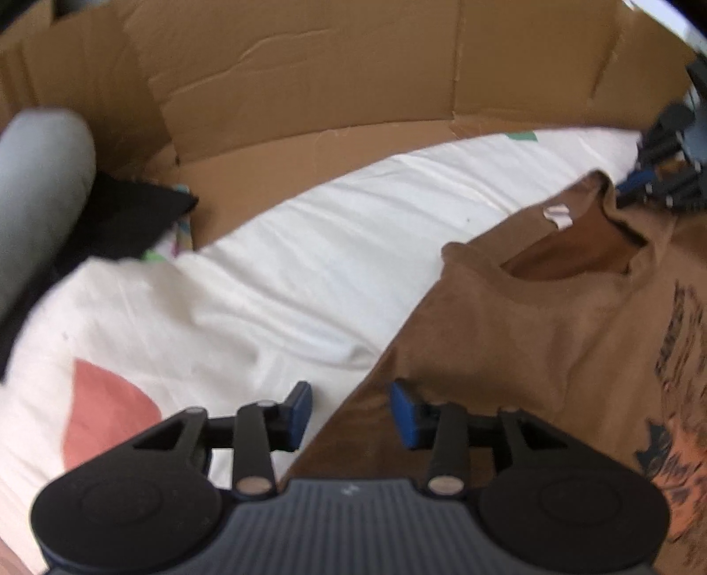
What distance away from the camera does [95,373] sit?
111 millimetres

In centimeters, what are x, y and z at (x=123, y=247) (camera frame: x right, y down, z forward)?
(-15.2, -3.9, 17.3)

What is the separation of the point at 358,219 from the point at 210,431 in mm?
156

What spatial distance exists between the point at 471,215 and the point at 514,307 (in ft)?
0.261

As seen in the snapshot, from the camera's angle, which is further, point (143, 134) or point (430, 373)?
point (143, 134)

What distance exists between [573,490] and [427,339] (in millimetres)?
108

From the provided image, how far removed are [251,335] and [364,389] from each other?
6.5cm

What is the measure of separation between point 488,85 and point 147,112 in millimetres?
353

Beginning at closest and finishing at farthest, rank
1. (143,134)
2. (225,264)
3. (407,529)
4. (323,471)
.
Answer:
(407,529) < (323,471) < (225,264) < (143,134)

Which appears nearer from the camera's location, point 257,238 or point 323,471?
point 323,471

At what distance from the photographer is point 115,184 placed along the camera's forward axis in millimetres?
210

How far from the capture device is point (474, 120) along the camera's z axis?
0.302 m

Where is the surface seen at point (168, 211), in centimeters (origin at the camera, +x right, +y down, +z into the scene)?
(-13.9, -7.2, 20.9)

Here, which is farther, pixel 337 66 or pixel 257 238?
pixel 337 66

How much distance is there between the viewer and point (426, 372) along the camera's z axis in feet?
0.473

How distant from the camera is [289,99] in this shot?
0.260m

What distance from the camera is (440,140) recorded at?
0.943 feet

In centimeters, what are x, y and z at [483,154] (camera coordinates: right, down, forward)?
(11.2, -13.0, 24.0)

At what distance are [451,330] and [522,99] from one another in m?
0.319

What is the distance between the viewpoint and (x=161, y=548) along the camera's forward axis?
35 mm

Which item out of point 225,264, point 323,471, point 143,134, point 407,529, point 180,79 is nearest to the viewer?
point 407,529

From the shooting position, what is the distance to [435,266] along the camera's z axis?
0.617 ft

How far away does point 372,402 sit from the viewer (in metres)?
0.143
